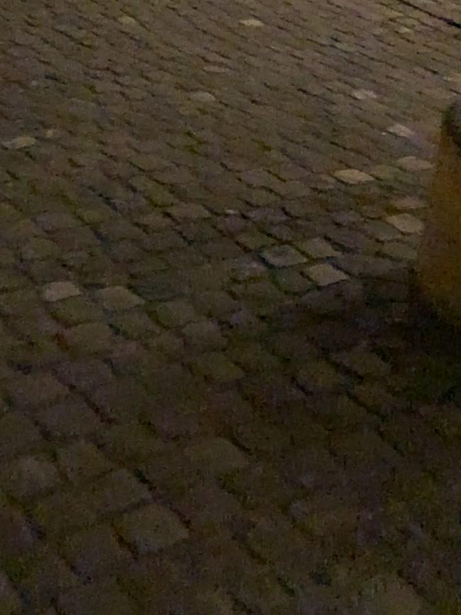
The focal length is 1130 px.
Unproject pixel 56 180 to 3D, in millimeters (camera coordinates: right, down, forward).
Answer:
(-465, -340, 2990)

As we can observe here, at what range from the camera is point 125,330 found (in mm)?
2353

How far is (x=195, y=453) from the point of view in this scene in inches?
79.4

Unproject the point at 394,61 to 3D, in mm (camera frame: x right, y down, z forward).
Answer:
(589, -885, 4069)

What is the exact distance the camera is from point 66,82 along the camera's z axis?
364cm

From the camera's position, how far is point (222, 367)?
2.26 metres

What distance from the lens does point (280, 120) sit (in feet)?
11.5

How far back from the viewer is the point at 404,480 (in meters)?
2.00

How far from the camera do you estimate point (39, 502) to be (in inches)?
73.8

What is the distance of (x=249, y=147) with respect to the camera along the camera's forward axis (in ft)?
10.8

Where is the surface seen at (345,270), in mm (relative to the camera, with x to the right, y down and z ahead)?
(266, -86, 2656)

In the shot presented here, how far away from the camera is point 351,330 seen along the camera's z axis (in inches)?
95.3
